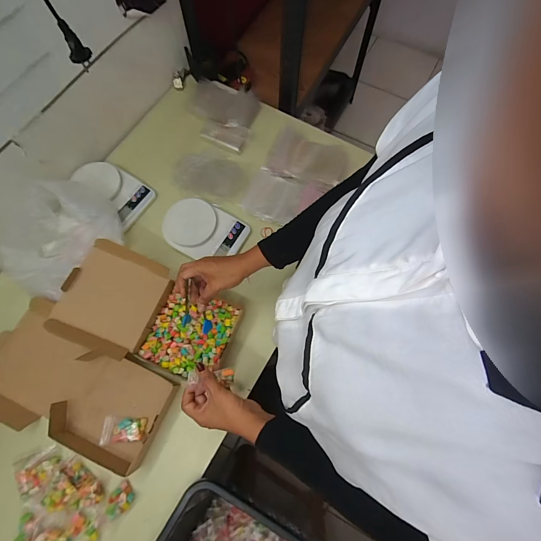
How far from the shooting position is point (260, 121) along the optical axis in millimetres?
784

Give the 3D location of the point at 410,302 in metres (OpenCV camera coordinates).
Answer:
(0.100, 0.023, 0.226)

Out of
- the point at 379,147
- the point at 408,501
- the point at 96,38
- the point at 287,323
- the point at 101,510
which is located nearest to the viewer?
the point at 408,501

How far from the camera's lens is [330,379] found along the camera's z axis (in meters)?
0.270

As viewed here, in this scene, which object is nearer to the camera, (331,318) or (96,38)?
(331,318)

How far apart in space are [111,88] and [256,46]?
55.0 centimetres

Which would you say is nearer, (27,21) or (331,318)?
(331,318)

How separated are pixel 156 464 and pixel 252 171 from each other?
641mm

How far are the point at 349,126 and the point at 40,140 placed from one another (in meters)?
1.439

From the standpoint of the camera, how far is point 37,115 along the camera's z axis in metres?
0.606

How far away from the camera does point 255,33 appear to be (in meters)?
1.016

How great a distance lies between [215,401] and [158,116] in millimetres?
691

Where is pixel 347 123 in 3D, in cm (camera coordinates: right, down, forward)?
(40.5, -76.6, 166.2)

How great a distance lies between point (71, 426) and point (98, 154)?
0.592m

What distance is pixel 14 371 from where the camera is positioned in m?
0.620

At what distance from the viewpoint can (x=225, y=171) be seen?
2.513ft

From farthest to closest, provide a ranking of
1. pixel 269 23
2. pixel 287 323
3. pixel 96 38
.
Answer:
pixel 269 23 > pixel 96 38 > pixel 287 323

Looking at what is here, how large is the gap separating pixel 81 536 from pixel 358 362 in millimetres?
607

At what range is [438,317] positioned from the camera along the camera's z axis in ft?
0.683

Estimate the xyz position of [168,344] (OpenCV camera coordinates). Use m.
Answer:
(-0.198, 0.144, 0.617)

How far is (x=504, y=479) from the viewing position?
0.559 ft

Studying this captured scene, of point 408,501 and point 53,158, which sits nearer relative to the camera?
point 408,501

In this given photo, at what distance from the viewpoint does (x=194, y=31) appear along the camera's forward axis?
37.40 inches
